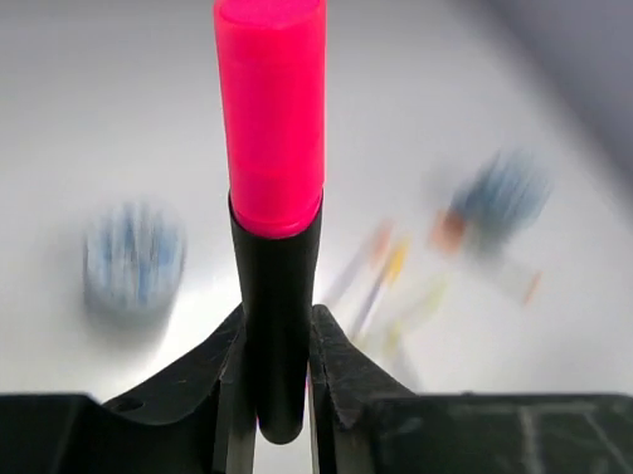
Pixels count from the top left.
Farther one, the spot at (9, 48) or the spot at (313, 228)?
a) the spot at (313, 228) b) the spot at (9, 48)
b) the spot at (9, 48)
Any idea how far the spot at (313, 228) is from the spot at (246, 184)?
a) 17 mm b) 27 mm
a) 17 mm
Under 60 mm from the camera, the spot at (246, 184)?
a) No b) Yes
a) No
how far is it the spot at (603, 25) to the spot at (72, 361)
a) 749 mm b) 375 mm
a) 749 mm
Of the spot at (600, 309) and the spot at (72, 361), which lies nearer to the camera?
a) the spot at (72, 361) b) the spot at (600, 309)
a) the spot at (72, 361)
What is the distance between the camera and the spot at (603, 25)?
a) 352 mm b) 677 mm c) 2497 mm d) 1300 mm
b) 677 mm
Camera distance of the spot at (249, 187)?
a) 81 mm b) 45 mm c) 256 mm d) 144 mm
a) 81 mm
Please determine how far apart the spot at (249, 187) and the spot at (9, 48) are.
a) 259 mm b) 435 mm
b) 435 mm
